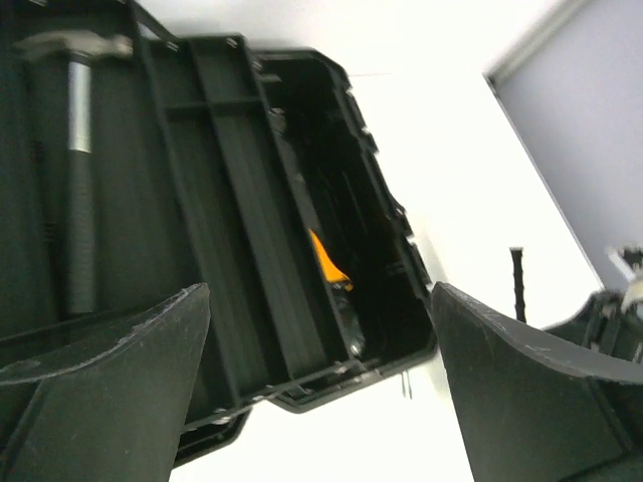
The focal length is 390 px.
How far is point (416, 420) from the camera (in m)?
0.510
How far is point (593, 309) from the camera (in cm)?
40.9
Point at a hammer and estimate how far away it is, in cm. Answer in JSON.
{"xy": [85, 45], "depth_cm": 32.3}
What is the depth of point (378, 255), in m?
0.497
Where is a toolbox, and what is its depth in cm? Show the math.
Pixel: (233, 153)
Edges: (218, 36), (218, 447)
Size in pixels = 447 − 36 = 411 px
True size ≈ 41.1 cm
Distance from the camera = focal length × true size / size in pixels = 390 × 41.1 / 411 = 39.0 cm
